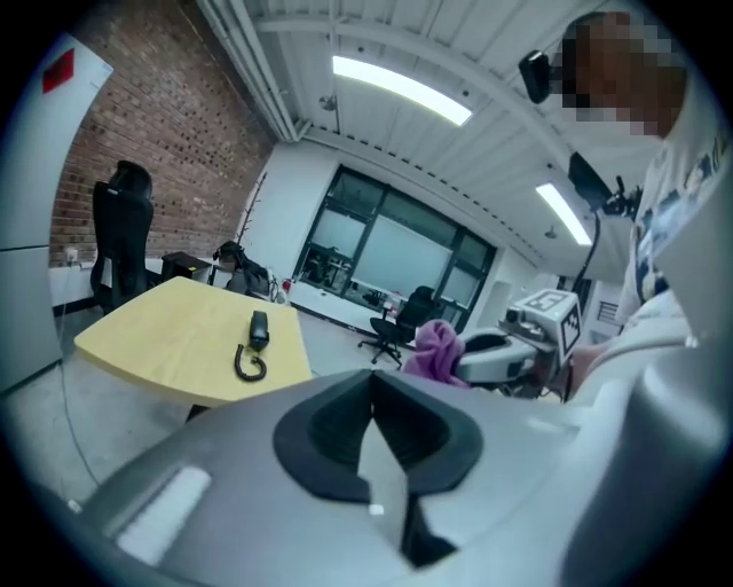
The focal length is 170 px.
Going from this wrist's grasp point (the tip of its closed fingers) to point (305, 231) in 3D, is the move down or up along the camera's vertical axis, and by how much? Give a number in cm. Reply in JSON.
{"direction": "up", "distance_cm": 93.0}

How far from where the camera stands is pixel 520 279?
2868 millimetres

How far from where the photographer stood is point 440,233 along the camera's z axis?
2964mm

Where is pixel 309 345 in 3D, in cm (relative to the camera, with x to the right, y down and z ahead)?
(-66.5, 64.7, 183.7)

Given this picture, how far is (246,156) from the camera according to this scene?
171.2 cm

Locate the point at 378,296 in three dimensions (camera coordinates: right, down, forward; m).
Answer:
(0.164, 0.140, 2.953)

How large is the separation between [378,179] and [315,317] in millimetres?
2528

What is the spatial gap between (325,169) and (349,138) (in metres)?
0.623

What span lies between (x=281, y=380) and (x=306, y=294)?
2424mm

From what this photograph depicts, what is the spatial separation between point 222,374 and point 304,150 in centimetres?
315.5

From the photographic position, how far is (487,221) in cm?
257.4

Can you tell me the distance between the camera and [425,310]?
6.889 feet

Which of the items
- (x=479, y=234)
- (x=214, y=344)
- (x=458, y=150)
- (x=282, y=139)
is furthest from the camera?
(x=479, y=234)

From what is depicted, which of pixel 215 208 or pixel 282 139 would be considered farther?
pixel 282 139

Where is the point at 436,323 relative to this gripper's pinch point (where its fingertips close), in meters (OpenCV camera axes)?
(0.066, -0.014, 0.070)

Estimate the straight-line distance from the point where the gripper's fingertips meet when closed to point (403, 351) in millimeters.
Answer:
2734

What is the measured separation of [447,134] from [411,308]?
219.7cm

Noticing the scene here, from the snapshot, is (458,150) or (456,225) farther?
(456,225)

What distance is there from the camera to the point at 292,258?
2532 millimetres

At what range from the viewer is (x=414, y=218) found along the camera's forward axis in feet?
9.430

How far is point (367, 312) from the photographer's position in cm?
280.4

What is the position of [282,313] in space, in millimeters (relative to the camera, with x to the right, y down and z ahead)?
(-389, 114, 725)

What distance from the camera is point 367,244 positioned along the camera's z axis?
111.23 inches

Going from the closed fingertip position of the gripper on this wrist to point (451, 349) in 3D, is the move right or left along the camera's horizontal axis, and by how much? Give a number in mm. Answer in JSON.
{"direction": "right", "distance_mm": 74}

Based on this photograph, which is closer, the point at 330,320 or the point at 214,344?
the point at 214,344

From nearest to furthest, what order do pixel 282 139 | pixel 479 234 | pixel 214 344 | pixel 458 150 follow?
pixel 214 344 → pixel 458 150 → pixel 282 139 → pixel 479 234

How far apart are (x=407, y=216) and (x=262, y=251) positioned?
8.085 ft
